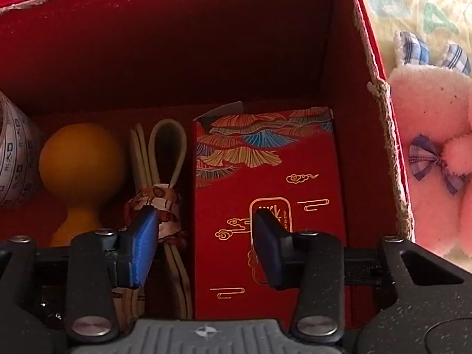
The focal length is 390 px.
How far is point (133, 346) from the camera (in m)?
0.051
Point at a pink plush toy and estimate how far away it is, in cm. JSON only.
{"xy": [428, 96], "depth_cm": 18.9}
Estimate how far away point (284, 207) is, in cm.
19.6
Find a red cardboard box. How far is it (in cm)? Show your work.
Location: (277, 161)
Edges: (193, 219), (343, 217)
Size in pixels = √((343 - 193)² + (219 - 217)²) = 150 px
Actual size ≈ 7.9 cm
Depth = focal length · actual size / size in pixels = 390 · 7.9 / 150 = 20.5 cm
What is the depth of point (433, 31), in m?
0.280
